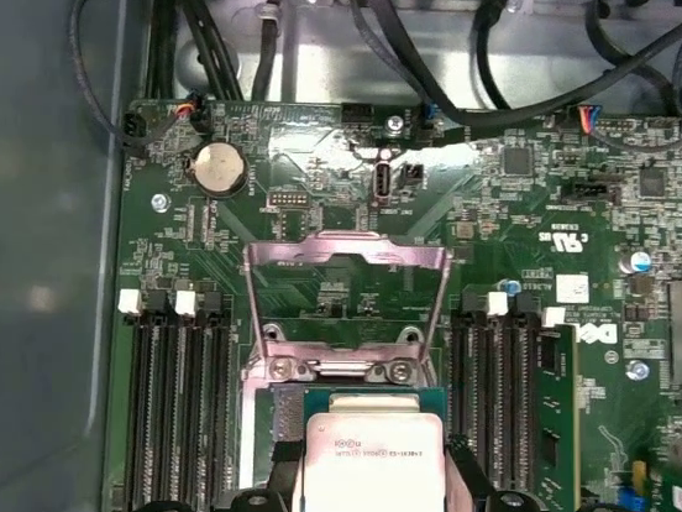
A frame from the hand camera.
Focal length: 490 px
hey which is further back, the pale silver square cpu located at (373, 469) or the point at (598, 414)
The point at (598, 414)
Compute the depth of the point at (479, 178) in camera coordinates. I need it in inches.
8.0 inches
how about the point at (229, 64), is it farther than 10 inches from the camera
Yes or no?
No
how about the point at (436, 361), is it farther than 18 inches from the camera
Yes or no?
No
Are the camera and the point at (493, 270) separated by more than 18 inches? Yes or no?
No
